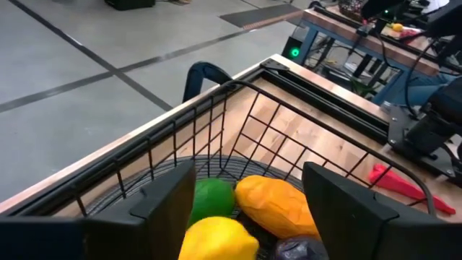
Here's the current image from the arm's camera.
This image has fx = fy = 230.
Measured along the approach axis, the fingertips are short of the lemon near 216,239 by 51 mm.
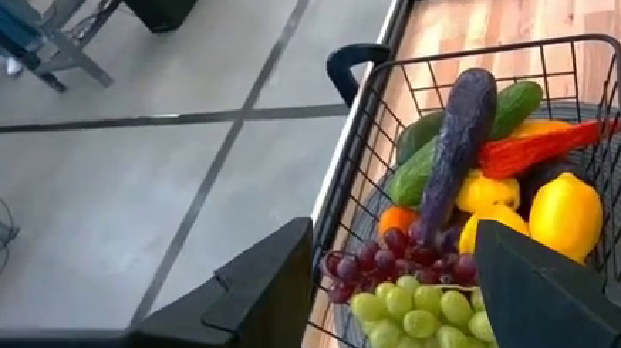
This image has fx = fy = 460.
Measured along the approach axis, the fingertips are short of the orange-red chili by 261 mm.
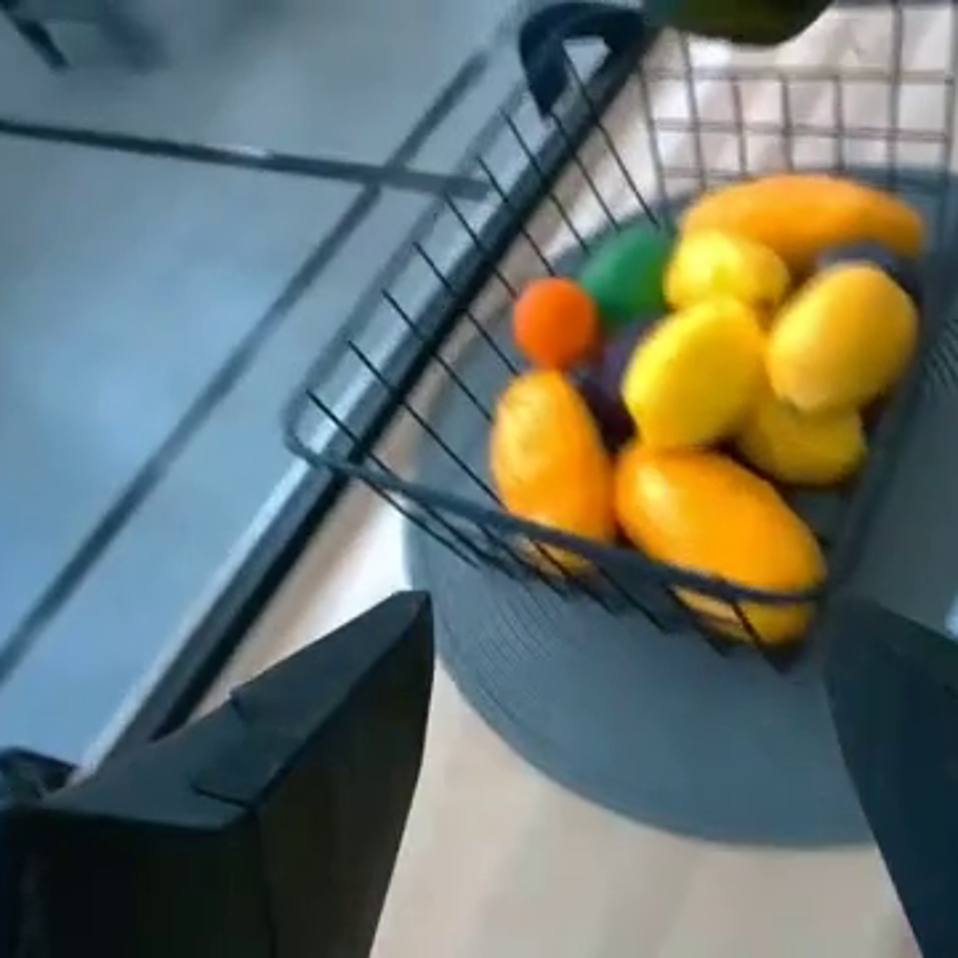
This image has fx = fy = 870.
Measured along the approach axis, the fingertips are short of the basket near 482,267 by 443 mm.
